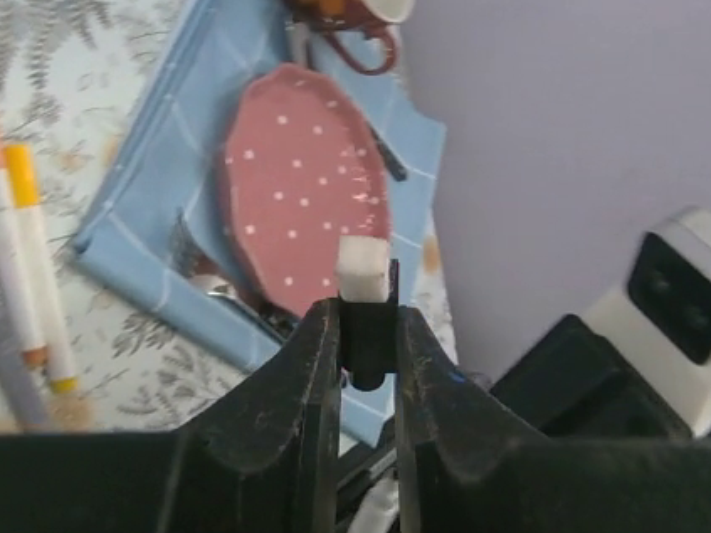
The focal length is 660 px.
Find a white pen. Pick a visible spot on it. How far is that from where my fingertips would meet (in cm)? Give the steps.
Where the fingertips would meet: pixel (367, 321), depth ~ 14.9 cm
White pen: pixel (19, 155), depth ~ 31.4 cm
Ahead = object depth - fingertip depth = 31.4 - 14.9 = 16.5 cm
Right of the fingertips ~ -16.9 cm
Down from the fingertips ~ -5.9 cm
Straight-line distance = sqrt(ahead**2 + right**2 + down**2) = sqrt(16.5**2 + (-16.9)**2 + (-5.9)**2) = 24.3 cm
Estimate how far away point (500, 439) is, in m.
0.076
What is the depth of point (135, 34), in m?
0.394
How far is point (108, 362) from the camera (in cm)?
35.3
